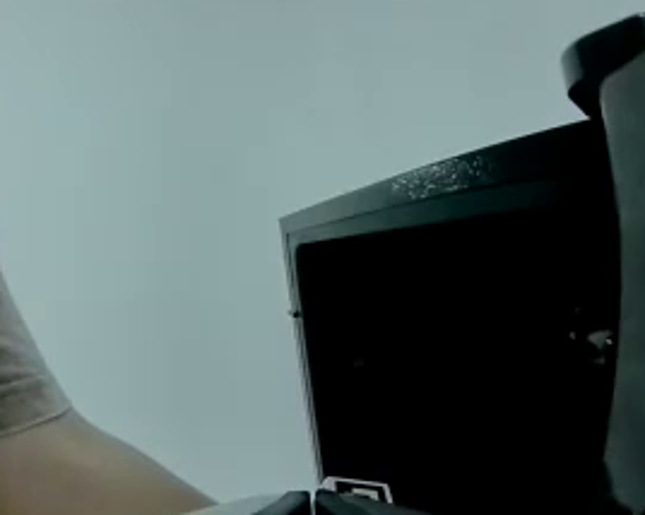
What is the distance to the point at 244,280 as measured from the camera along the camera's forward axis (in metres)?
1.010

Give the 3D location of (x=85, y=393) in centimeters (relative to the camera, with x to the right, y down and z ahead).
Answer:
(-62.6, 34.4, 81.0)

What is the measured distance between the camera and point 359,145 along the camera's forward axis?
0.923m

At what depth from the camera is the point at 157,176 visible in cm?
92.8

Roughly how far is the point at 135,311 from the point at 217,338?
233mm

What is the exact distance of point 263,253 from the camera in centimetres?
103.5

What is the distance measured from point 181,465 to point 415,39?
122.6 centimetres

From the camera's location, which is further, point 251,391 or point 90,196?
point 251,391

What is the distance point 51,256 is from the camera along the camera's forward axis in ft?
2.638

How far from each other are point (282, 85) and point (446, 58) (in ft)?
1.738

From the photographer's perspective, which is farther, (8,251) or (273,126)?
(273,126)

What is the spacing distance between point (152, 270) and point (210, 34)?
71.4 cm

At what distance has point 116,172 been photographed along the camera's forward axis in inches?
34.84

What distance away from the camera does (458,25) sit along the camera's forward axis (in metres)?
0.612

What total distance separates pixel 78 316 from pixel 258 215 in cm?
56.0

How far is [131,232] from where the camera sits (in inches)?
35.15

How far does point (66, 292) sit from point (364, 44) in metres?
0.974

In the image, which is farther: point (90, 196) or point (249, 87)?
point (249, 87)

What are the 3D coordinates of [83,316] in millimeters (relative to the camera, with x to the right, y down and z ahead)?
(-617, 139, 827)

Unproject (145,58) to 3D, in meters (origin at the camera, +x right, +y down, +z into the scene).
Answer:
(-0.493, -0.574, 0.925)

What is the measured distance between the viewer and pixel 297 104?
3.400ft
